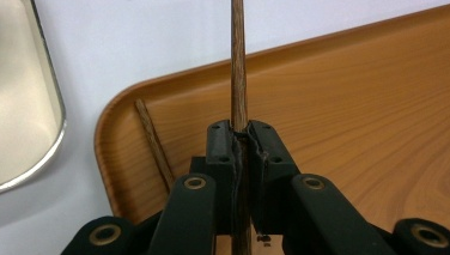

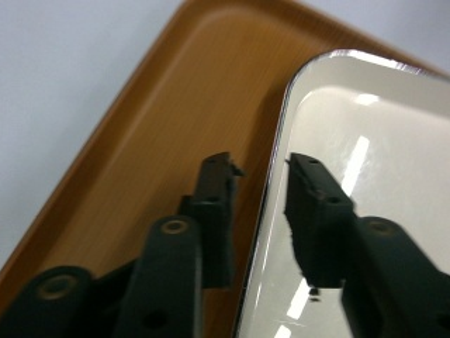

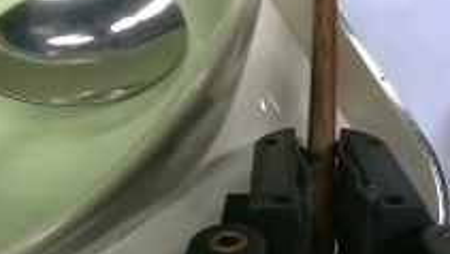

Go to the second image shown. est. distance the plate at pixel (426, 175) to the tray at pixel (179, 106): 0.122 meters
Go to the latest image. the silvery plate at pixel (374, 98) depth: 0.104 meters
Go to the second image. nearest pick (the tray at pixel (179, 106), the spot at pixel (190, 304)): The spot at pixel (190, 304)
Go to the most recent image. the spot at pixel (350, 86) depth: 0.100 meters
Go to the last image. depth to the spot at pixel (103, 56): 0.118 meters
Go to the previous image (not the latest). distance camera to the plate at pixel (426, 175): 0.143 meters
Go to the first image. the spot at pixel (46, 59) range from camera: 0.143 meters
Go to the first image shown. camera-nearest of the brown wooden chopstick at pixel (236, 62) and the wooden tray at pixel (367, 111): The brown wooden chopstick
